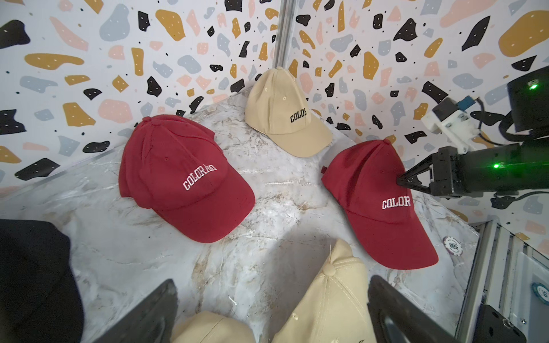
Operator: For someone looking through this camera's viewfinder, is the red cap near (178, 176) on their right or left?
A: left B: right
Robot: A
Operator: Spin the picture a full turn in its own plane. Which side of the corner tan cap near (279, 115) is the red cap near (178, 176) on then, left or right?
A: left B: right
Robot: A
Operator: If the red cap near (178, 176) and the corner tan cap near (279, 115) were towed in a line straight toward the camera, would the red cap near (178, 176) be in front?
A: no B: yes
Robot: B
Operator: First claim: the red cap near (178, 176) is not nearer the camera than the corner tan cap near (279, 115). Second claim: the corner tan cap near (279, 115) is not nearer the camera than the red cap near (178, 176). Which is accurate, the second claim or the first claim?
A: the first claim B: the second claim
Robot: B
